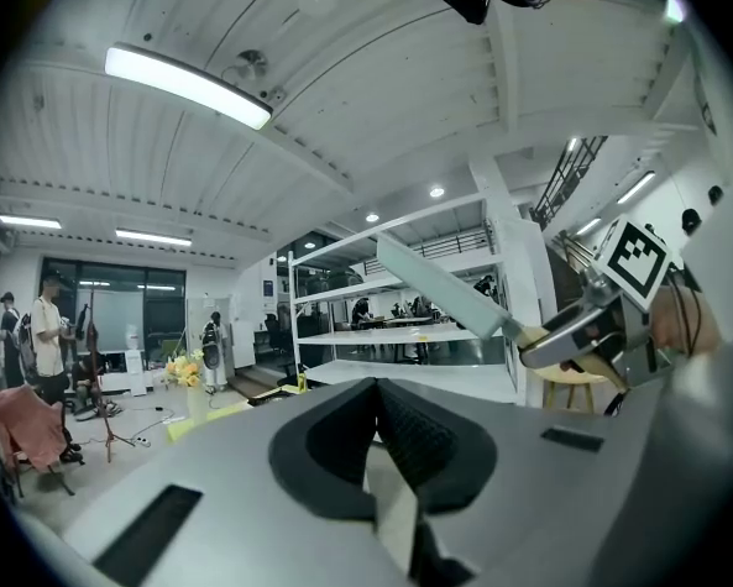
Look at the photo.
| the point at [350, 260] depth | 221 centimeters |
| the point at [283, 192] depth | 220 centimeters |
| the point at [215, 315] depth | 291 centimeters |
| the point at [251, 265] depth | 410 centimeters |
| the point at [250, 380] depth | 323 centimeters |
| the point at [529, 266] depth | 117 centimeters |
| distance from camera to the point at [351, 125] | 138 centimeters |
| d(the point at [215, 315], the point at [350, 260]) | 281 centimeters |
